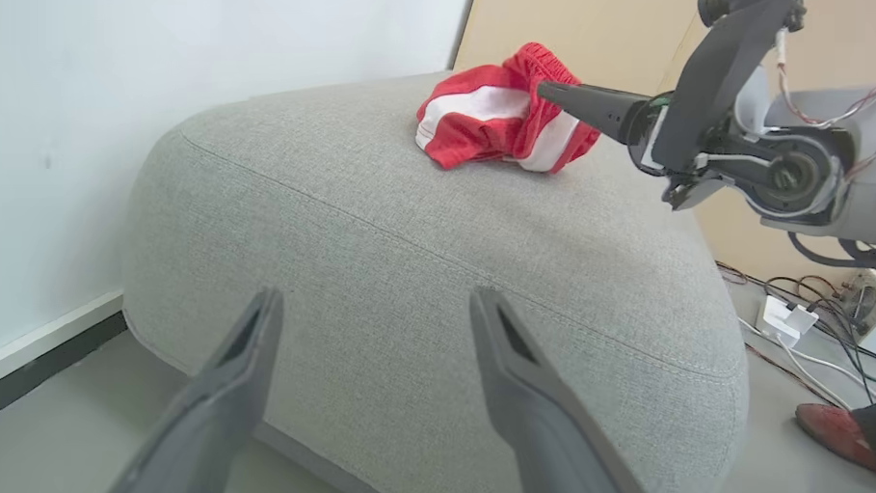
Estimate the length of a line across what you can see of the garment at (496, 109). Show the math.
Physical size: about 9.5 cm
Edge pixels: (479, 66), (519, 167)
Apparent size = sqrt((519 - 479)^2 + (167 - 66)^2) = 109 px
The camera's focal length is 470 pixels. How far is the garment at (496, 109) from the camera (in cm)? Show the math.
Depth = focal length * physical size / apparent size = 470 * 9.5 / 109 = 41.0 cm
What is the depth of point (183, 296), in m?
0.406
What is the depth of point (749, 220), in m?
1.404
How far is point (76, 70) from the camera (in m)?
0.404
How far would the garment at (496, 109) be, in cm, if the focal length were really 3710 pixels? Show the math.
Depth = focal length * physical size / apparent size = 3710 * 9.5 / 109 = 323.3 cm
